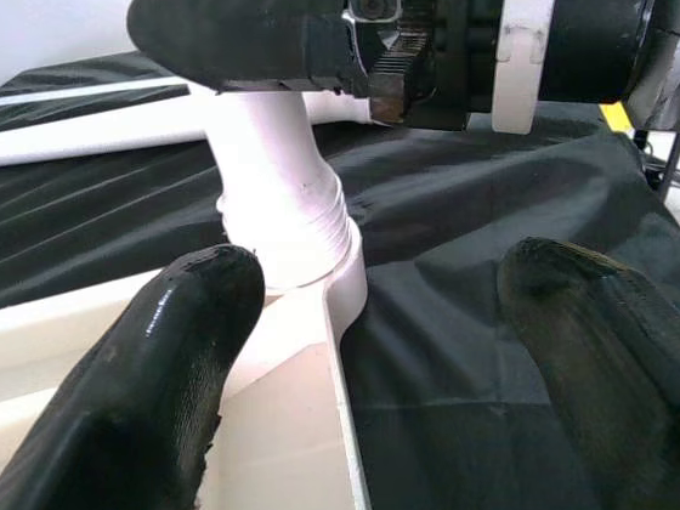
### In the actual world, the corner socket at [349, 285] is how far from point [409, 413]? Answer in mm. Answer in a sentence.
The direct distance between the corner socket at [349, 285] and point [409, 413] works out to 66 mm.

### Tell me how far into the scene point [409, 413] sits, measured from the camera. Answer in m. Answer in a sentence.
The range from the camera to point [409, 413] is 0.225 m.

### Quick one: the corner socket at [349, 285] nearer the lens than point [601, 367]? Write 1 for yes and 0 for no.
0

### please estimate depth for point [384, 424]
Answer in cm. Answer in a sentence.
The camera is separated from point [384, 424] by 22.4 cm.

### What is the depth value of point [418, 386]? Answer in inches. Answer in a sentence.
The camera is separated from point [418, 386] by 9.2 in.

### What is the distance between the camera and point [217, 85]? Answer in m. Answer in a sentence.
The distance between the lens and point [217, 85] is 0.142 m.

